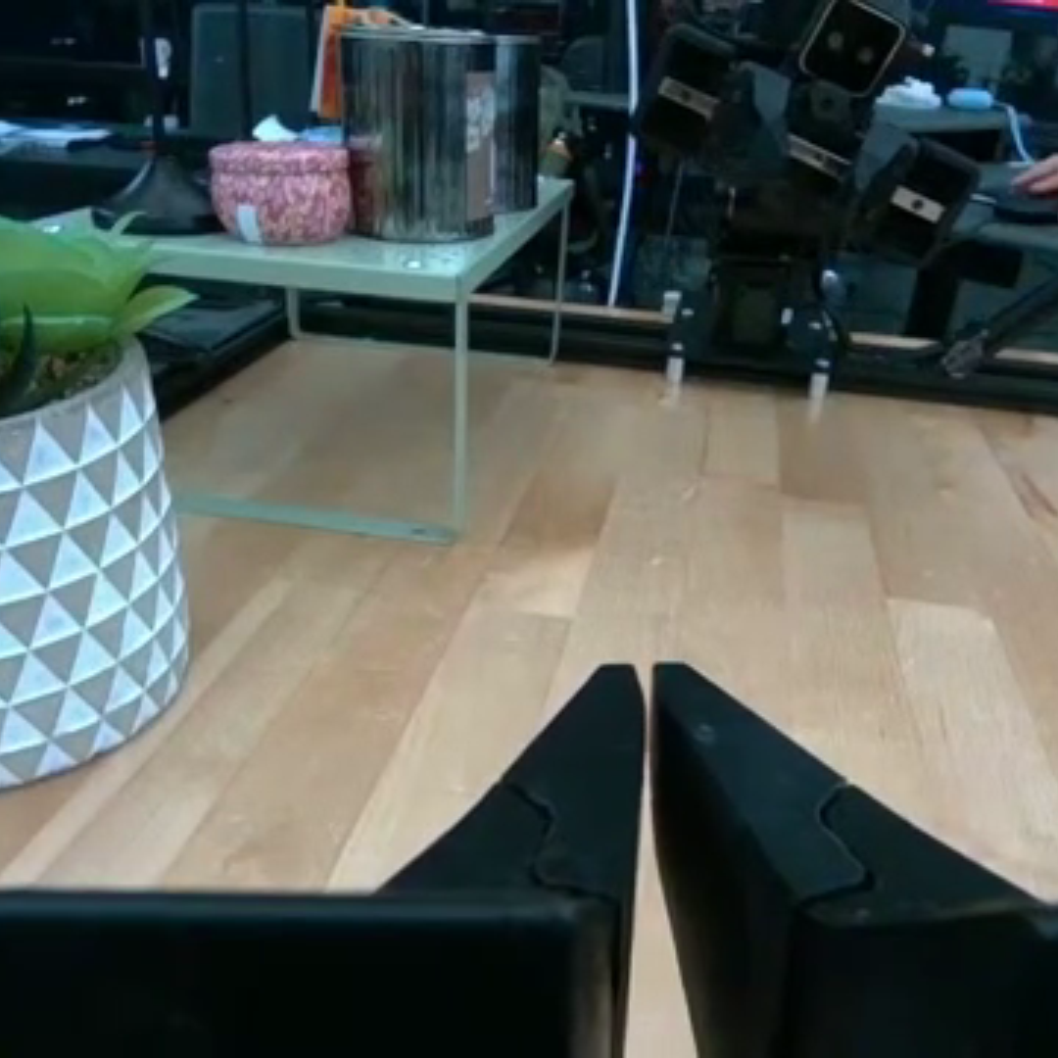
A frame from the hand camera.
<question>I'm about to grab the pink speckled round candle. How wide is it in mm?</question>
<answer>41 millimeters.</answer>
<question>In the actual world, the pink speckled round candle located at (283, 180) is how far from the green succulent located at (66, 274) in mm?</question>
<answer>164 millimeters.</answer>
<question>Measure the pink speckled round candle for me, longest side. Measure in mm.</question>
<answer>62 millimeters.</answer>
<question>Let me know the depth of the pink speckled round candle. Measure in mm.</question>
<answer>415 millimeters.</answer>
